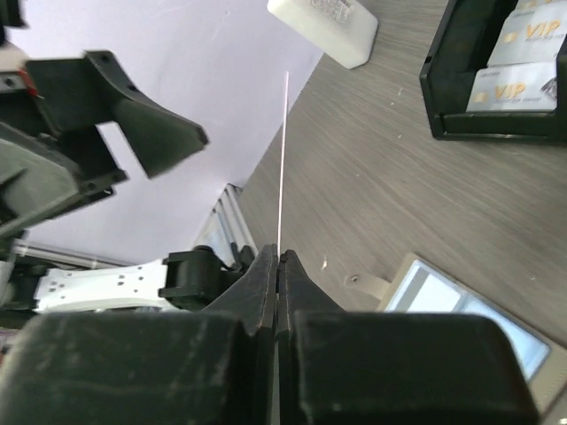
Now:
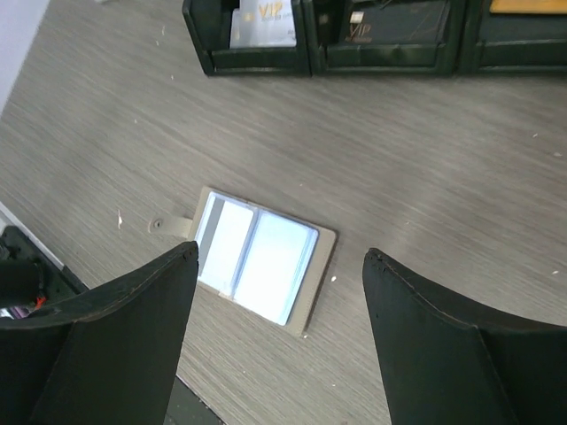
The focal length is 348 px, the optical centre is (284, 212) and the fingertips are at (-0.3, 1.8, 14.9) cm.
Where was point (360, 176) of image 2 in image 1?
out of view
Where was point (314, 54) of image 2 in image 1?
out of view
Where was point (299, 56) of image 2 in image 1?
[558, 122]
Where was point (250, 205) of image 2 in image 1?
[458, 286]
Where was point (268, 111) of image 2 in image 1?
[504, 182]
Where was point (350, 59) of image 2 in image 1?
out of view
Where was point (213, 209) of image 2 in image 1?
[415, 279]
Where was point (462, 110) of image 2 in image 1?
out of view
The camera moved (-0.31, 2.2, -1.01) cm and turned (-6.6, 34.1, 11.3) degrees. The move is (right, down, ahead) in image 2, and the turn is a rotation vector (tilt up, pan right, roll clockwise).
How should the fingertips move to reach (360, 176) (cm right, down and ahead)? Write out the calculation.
In image 1: out of view, so can't triangulate
Estimated depth: about 32.2 cm
Right of the camera = (x - centre x) * depth / focal length = (360 - 284) * 32.2 / 348 = 7.0 cm
Down from the camera = (y - centre y) * depth / focal length = (176 - 212) * 32.2 / 348 = -3.3 cm
From the fingertips = (right, down, depth) - fingertips = (7.0, -3.3, 32.2) - (-0.3, 1.8, 14.9) = (7.3, -5.1, 17.3) cm
Between the fingers? no
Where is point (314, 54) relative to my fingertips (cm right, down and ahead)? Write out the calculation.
In image 1: out of view, so can't triangulate
Estimated depth: about 30.2 cm
Right of the camera = (x - centre x) * depth / focal length = (314 - 284) * 30.2 / 348 = 2.6 cm
Down from the camera = (y - centre y) * depth / focal length = (54 - 212) * 30.2 / 348 = -13.7 cm
From the fingertips = (right, down, depth) - fingertips = (2.6, -13.7, 30.2) - (-0.3, 1.8, 14.9) = (2.9, -15.5, 15.3) cm
Between the fingers? no
